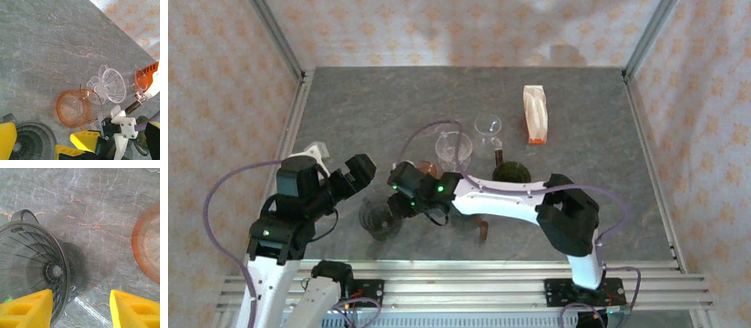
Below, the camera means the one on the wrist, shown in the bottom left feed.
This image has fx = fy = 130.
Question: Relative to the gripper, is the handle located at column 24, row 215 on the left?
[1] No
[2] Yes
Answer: 2

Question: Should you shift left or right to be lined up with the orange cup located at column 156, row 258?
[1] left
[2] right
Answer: 2

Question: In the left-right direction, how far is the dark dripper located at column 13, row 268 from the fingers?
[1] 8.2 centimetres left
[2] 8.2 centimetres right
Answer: 1

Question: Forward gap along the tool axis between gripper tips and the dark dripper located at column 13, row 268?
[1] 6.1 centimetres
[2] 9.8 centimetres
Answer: 1

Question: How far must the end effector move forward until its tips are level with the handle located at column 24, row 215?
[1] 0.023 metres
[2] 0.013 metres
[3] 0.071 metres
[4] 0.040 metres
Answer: 3

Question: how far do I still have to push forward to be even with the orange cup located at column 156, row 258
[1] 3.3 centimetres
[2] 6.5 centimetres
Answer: 2

